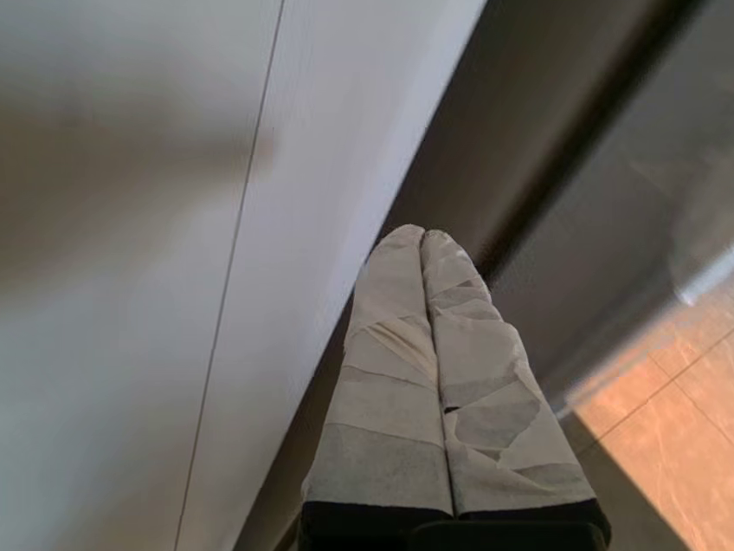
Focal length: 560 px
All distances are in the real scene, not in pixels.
The point at x=715, y=498 and the point at x=652, y=413 are 0.23 m apart.
The point at x=622, y=464 and the point at x=659, y=500 are 0.11 m apart.
The point at x=613, y=403 and the point at x=724, y=347 are 0.53 m apart.
